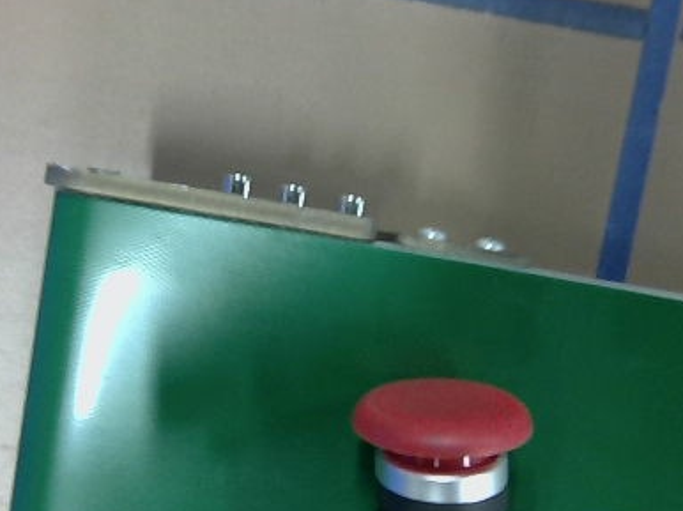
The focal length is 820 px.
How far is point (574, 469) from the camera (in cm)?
20.6
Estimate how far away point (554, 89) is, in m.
0.27
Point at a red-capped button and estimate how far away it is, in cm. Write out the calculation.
Position in the image: (441, 435)
Opposite edges: (353, 423), (531, 423)
Span in pixels = 531 - 353 = 178 px
Real span ~ 4.3 cm
Depth = focal length * real span / span in pixels = 820 * 4.3 / 178 = 19.8 cm
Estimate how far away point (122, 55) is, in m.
0.26
